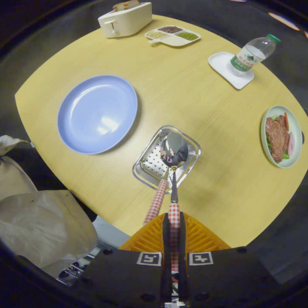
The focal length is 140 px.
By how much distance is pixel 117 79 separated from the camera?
29.0 cm

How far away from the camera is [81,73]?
0.321m

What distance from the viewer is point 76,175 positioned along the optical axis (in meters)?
0.333

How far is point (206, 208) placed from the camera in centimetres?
31.9

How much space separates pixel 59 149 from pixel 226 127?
1.476 ft

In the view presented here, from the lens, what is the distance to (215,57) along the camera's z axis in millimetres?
291

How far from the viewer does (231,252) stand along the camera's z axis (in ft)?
0.167

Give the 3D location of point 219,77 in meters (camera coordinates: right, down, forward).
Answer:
(0.169, -0.244, 0.299)

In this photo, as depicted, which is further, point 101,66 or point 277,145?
point 101,66

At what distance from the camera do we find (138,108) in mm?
319

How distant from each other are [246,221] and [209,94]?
432 mm

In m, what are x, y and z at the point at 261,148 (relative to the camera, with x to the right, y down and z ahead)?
(0.288, -0.020, 0.298)

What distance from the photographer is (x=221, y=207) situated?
31.5cm

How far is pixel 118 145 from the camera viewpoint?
1.061ft

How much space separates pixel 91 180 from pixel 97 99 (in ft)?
0.757

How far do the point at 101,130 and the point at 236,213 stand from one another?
436mm

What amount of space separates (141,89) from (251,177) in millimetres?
391

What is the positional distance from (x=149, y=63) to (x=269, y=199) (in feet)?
1.926

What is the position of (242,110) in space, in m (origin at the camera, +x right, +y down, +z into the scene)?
(0.228, -0.137, 0.299)

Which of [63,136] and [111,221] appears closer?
[63,136]
